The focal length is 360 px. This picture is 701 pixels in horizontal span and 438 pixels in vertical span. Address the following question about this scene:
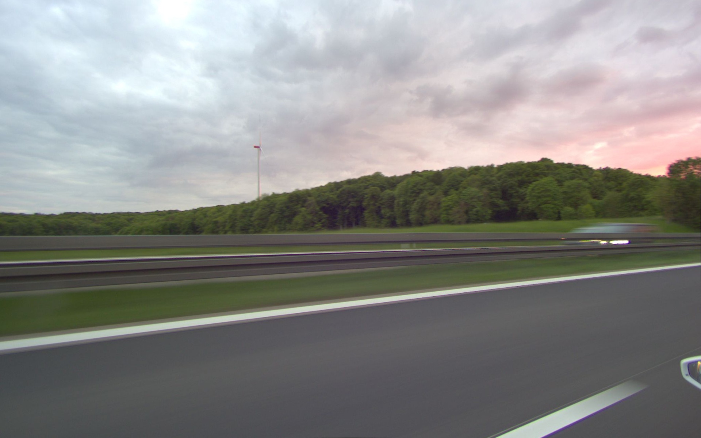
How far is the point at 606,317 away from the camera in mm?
5700

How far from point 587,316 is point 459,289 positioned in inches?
93.5

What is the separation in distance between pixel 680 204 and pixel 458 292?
239ft

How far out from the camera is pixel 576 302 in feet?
22.0

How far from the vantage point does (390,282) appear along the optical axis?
25.4ft

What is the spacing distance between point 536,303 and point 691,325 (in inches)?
82.9

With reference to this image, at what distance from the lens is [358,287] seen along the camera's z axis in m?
7.28

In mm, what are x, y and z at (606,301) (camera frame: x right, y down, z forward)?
(4850, 1473, 6877)

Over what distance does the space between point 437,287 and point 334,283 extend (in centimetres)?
222

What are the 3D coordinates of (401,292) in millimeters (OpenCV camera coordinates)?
(978, 1382, 7307)

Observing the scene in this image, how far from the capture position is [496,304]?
651cm

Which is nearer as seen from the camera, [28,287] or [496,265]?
[28,287]

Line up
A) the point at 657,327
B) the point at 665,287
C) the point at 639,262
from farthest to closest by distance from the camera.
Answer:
1. the point at 639,262
2. the point at 665,287
3. the point at 657,327

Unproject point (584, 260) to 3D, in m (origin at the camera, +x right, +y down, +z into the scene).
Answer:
(8.13, 1.31, 12.63)

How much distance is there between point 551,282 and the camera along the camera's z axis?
8.79 metres

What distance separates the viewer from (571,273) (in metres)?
10.5

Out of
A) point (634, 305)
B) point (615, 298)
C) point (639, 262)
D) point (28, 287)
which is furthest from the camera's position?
point (639, 262)

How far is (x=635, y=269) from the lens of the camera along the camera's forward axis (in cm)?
1174

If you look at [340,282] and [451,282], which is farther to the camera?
[451,282]

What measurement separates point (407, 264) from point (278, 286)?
9.52 ft

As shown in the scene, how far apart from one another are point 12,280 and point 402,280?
6512 millimetres

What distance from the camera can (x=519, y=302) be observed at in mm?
6630

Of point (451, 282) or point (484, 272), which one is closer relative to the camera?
point (451, 282)
